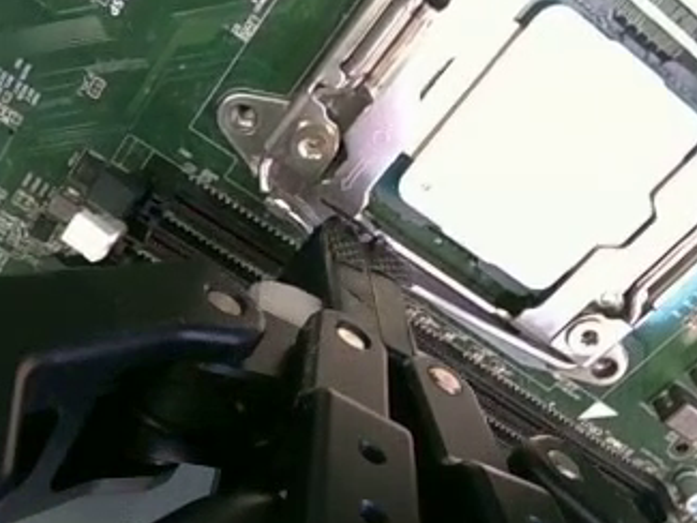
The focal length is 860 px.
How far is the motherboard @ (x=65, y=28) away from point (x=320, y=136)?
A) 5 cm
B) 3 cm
A) 5 cm
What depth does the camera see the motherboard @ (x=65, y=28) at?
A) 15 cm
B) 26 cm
A) 15 cm
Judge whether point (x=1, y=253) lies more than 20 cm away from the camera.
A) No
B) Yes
A) No
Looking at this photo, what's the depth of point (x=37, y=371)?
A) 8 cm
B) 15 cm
A) 8 cm
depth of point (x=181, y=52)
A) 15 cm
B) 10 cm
A) 15 cm
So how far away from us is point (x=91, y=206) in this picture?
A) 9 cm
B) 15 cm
B) 15 cm
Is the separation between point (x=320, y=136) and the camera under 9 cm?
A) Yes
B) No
B) No
